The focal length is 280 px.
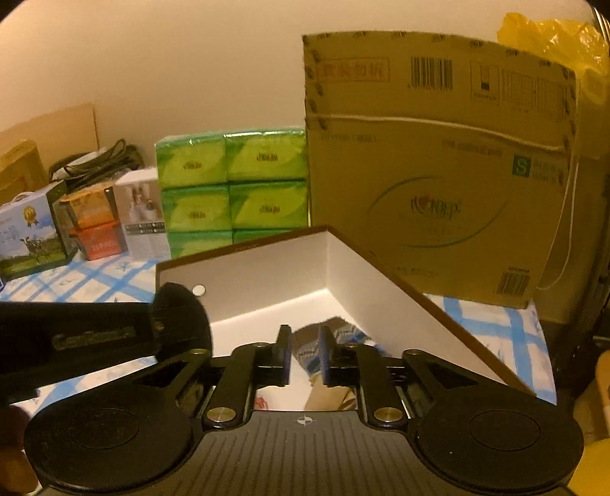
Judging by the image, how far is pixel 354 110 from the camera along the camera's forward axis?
345 millimetres

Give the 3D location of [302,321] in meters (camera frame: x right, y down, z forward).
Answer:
(-0.002, 0.084, 0.407)

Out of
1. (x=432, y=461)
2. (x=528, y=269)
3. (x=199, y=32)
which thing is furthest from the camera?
(x=199, y=32)

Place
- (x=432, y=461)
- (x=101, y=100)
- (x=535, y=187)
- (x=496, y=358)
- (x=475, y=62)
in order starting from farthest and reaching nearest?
1. (x=101, y=100)
2. (x=535, y=187)
3. (x=475, y=62)
4. (x=496, y=358)
5. (x=432, y=461)

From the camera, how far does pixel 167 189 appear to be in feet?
1.490

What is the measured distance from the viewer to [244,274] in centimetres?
38.5

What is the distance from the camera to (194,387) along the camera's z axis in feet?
0.229

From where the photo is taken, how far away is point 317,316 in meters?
0.414

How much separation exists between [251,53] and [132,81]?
71.9 cm

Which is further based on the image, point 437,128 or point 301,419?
point 437,128

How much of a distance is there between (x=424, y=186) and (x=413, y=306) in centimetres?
18.0

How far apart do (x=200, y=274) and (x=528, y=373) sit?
0.471m

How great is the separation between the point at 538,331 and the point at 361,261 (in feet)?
1.101

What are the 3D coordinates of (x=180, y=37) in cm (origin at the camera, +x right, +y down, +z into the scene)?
(-53.1, -97.0, 85.0)

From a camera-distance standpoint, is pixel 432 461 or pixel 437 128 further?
pixel 437 128

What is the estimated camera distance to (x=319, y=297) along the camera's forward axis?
449mm

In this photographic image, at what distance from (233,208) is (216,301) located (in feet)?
0.555

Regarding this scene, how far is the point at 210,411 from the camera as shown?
2.25 inches

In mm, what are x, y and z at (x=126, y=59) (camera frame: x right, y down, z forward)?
(-911, -1046, 965)

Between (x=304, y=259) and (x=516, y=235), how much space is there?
12.83 inches

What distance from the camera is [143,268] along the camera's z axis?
1.752 ft

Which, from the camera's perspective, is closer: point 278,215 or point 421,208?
point 421,208

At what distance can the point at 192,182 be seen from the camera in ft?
1.475
